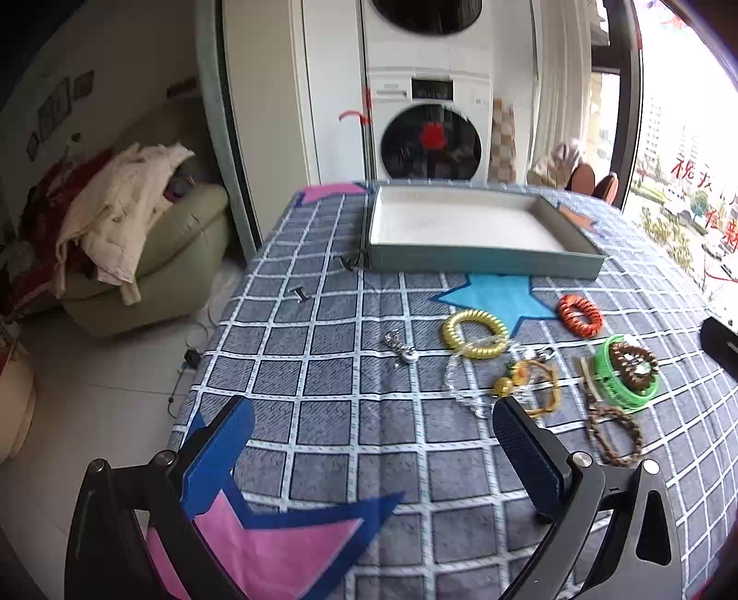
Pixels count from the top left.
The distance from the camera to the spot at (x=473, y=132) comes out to 110.9 centimeters.
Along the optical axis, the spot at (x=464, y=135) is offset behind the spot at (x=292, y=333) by 87.0 centimeters.
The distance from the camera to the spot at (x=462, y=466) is 15.1 centimeters.
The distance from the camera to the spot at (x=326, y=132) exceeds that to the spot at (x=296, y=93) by 36.4 centimeters.
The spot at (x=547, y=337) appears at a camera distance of 22.1 centimeters.
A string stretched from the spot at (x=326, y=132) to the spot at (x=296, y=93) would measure 37.5 centimeters.
